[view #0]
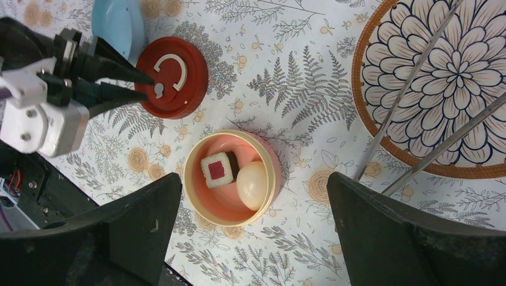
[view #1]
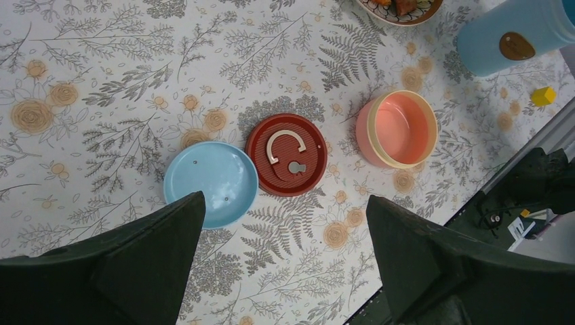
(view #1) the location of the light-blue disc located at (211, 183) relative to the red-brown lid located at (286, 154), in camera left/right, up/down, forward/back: 4 in to the left, 1 in down and 1 in back
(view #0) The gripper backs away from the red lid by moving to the right.
